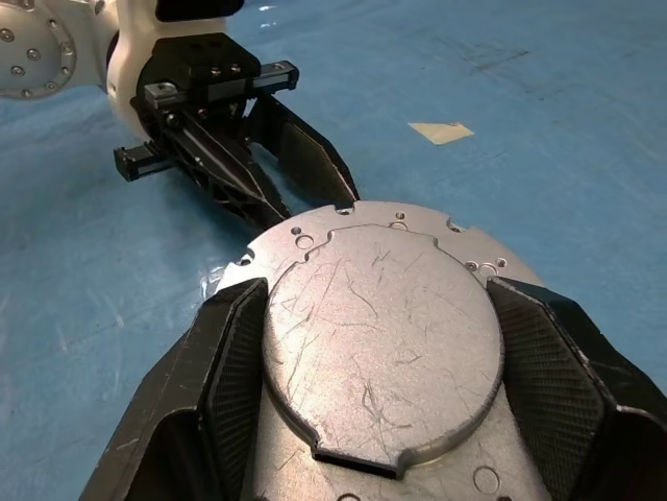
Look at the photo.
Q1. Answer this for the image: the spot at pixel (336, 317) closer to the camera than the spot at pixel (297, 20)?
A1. Yes.

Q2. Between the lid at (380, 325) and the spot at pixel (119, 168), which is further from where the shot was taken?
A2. The spot at pixel (119, 168).

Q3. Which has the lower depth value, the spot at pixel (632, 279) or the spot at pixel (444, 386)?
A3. The spot at pixel (444, 386).

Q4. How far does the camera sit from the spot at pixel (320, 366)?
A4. 3.3 inches.

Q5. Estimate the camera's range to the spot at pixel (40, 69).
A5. 7.7 inches.

